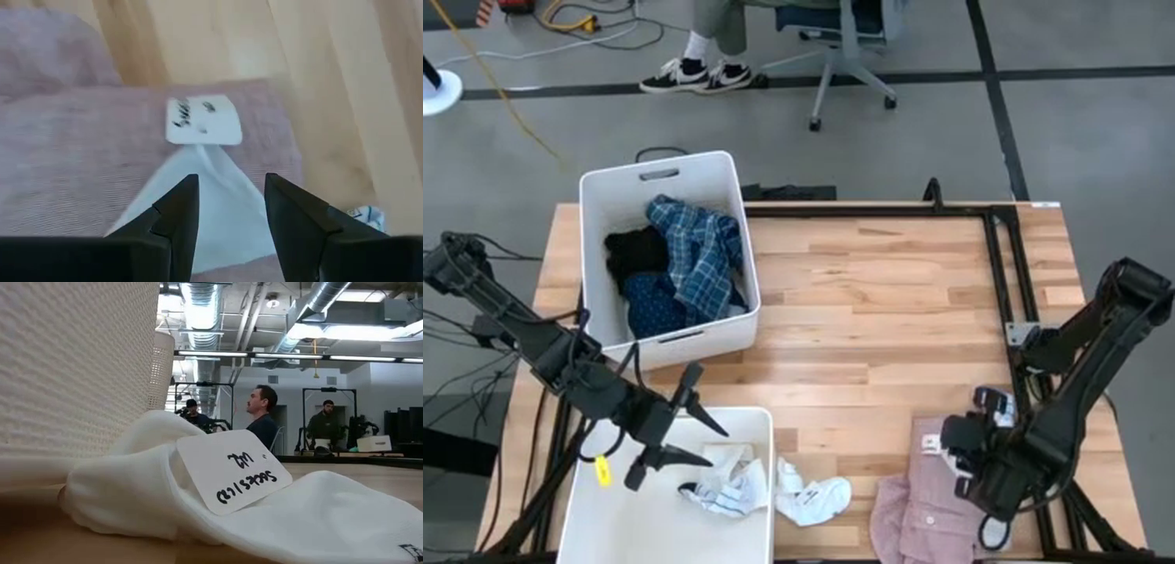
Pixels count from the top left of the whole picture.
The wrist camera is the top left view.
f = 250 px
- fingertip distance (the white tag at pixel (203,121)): 1.4in
